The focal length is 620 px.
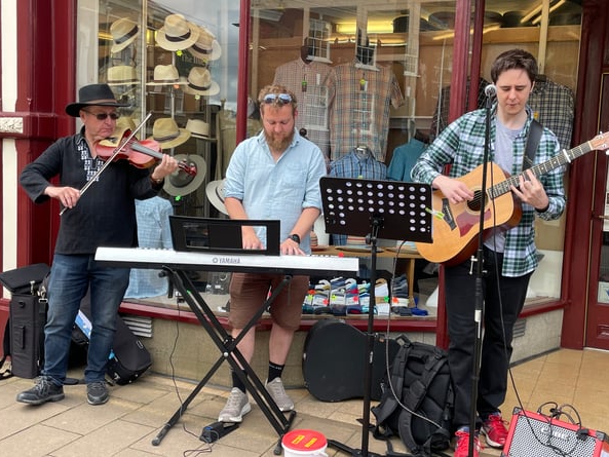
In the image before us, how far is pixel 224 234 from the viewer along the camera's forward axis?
2910 mm

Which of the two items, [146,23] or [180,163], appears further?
[146,23]

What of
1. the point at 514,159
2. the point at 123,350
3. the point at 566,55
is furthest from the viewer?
the point at 566,55

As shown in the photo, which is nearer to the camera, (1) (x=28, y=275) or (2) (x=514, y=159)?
(2) (x=514, y=159)

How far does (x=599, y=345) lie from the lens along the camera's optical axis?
194 inches

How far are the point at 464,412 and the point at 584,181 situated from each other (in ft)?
8.34

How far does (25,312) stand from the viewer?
4.09m

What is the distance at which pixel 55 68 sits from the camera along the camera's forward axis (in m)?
4.58

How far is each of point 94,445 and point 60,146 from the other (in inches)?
68.4

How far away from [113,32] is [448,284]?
10.9ft

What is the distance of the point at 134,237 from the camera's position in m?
3.90

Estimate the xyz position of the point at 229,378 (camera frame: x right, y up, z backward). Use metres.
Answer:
(-0.49, -0.98, -4.10)

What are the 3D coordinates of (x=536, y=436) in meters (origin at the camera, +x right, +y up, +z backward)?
(1.07, -0.96, -2.86)

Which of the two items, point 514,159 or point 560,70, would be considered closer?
point 514,159

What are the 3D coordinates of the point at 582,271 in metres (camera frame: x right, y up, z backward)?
(2.22, -0.34, -4.93)

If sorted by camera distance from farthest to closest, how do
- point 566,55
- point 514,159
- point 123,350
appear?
1. point 566,55
2. point 123,350
3. point 514,159

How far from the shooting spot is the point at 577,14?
4.84 metres

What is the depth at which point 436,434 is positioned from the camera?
315 cm

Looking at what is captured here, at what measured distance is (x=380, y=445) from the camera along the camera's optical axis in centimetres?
329

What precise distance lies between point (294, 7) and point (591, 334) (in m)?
3.56

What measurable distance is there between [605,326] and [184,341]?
327cm

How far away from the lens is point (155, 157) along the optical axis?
351 centimetres

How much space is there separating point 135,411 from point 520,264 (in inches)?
92.1
